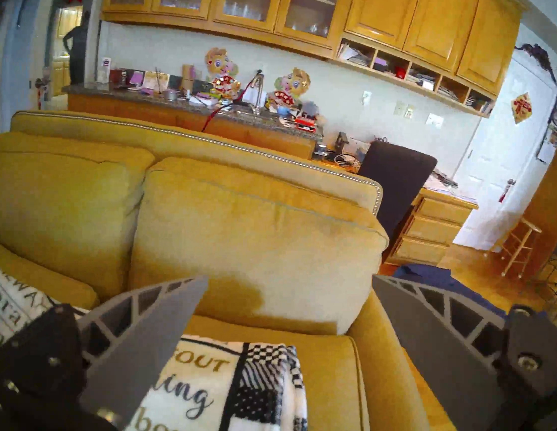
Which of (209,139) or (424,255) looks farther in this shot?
(424,255)

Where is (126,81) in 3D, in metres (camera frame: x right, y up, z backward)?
(-1.141, 0.995, -1.661)

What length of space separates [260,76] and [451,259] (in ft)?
8.231

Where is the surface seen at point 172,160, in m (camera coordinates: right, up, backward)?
(-0.276, 0.142, -0.628)

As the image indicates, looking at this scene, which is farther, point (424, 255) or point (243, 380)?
point (424, 255)

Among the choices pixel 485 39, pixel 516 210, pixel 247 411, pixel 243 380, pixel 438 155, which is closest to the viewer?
pixel 247 411

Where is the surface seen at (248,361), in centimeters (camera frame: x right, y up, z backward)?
(-4.8, -22.5, -36.1)

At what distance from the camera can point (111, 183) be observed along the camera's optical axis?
0.565 meters

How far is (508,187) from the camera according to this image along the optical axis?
2214 millimetres

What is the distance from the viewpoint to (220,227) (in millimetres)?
566

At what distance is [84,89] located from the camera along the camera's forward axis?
54.66 inches

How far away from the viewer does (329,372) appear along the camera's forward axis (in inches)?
18.06

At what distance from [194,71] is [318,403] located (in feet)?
6.704

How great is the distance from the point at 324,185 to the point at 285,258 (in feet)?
1.015

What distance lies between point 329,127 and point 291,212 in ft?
5.505

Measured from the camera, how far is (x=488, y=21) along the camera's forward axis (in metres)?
1.264

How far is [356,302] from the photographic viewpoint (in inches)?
24.94

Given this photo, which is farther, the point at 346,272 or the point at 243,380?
the point at 346,272

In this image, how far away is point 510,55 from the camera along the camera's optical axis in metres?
1.363

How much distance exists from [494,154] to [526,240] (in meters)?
1.076

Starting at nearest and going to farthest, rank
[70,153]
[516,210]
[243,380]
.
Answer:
[243,380], [70,153], [516,210]

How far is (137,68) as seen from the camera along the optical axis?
1.854m

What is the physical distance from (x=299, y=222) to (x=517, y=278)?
315.9cm
